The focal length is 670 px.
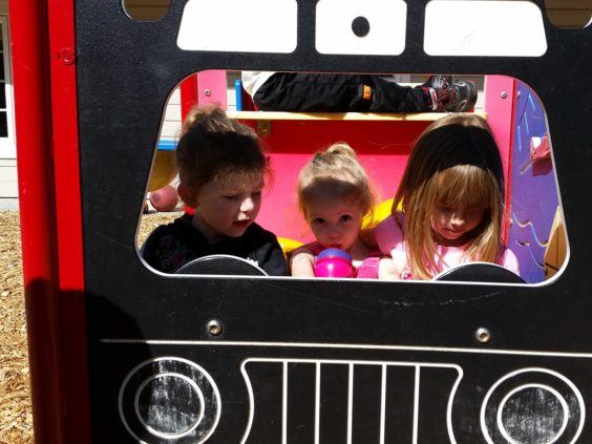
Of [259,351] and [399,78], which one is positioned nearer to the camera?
[259,351]

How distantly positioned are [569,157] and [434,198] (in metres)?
0.50

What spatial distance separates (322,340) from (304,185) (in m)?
0.82

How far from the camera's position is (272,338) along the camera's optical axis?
1249mm

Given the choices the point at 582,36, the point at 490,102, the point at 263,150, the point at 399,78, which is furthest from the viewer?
the point at 399,78

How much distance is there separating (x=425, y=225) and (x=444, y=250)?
10 centimetres

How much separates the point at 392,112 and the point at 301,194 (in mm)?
825

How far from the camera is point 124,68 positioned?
1184mm

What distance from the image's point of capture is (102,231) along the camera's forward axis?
1247mm

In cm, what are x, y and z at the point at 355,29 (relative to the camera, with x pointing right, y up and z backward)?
(10, 33, -114)

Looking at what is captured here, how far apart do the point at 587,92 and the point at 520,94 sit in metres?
1.63

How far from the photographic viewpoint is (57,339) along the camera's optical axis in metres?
1.28

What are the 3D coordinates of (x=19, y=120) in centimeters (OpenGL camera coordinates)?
(-48, 18, -119)

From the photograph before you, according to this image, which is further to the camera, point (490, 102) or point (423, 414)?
point (490, 102)

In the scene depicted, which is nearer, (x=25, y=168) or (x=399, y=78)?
(x=25, y=168)

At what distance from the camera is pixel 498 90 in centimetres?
277

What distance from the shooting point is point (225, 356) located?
1.27m

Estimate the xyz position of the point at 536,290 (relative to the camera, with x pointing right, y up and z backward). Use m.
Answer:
(0.43, -0.12, -1.19)

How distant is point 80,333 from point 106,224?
0.22 metres

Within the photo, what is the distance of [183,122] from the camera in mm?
1963

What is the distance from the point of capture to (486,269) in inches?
49.0

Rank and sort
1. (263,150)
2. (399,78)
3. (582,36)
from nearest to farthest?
(582,36) → (263,150) → (399,78)

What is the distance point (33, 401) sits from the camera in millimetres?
1301
